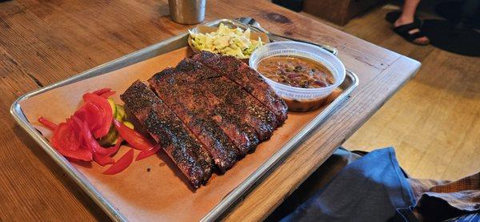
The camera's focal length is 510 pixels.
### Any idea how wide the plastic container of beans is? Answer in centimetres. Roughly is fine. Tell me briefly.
Something like 11 cm.

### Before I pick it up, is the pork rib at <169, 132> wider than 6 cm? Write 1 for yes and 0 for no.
0

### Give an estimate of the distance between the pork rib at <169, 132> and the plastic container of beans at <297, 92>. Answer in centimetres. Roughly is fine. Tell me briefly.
The distance is about 16 cm.

